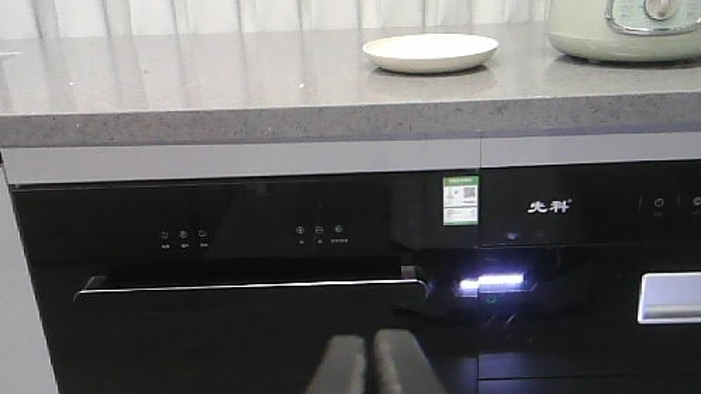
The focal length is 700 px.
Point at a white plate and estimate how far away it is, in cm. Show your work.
Position in the image: (397, 58)
Edge pixels: (365, 53), (493, 53)
Size in the image = 493 - 365 = 128 px
Physical size ≈ 17.6 cm
Distance from the camera = focal length × physical size / size in the image = 700 × 17.6 / 128 = 96.3 cm
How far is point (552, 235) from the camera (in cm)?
89.0
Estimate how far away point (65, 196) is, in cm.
86.8
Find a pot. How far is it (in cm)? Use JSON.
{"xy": [618, 10], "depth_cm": 88.9}
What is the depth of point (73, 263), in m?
0.902
